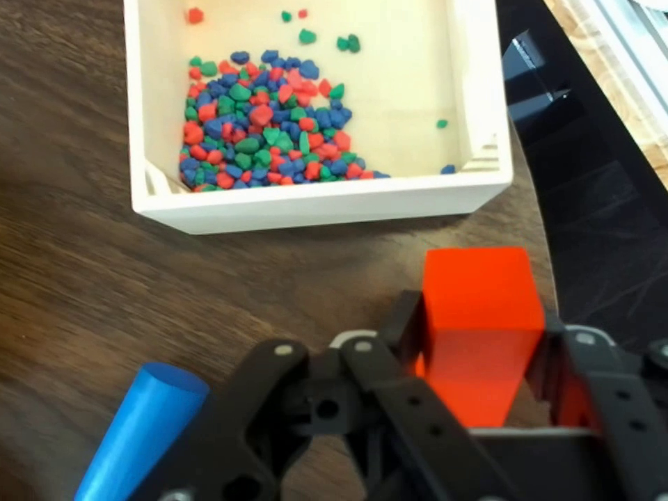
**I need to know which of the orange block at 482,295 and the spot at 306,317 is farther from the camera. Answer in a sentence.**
Between the orange block at 482,295 and the spot at 306,317, the greater distance from the camera belongs to the spot at 306,317.

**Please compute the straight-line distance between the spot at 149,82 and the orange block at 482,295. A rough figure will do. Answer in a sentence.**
In the real scene, the spot at 149,82 and the orange block at 482,295 are separated by 14 centimeters, point to point.

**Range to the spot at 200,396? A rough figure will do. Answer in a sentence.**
In camera coordinates, the spot at 200,396 has a depth of 21 centimeters.

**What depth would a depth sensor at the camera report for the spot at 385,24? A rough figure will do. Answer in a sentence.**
The range from the camera to the spot at 385,24 is 24 centimeters.

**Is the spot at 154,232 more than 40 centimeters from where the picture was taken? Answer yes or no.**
no

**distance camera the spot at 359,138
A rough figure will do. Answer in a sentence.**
The spot at 359,138 appears at a camera distance of 24 centimeters.

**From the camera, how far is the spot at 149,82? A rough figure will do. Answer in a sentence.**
The image puts the spot at 149,82 at a depth of 19 centimeters.

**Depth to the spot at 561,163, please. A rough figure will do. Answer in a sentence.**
Seen from the camera, the spot at 561,163 lies at a depth of 128 centimeters.

